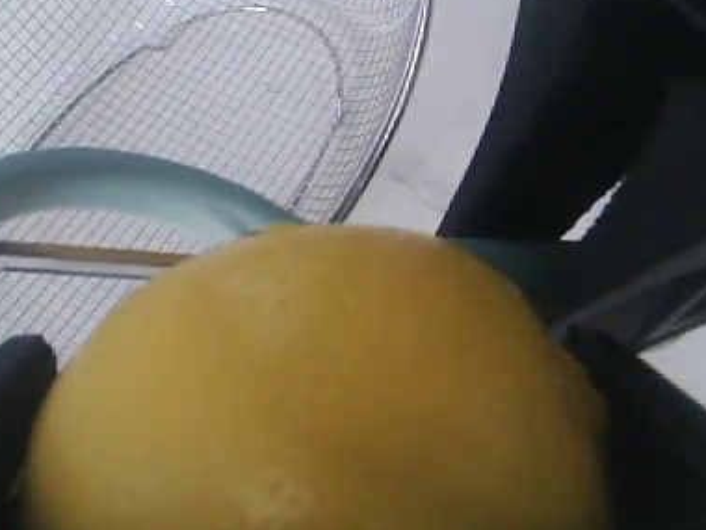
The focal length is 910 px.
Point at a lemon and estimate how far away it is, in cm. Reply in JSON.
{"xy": [326, 437], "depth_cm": 7.9}
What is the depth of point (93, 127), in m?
0.42
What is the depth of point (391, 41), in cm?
37.9
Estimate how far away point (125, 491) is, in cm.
8.1
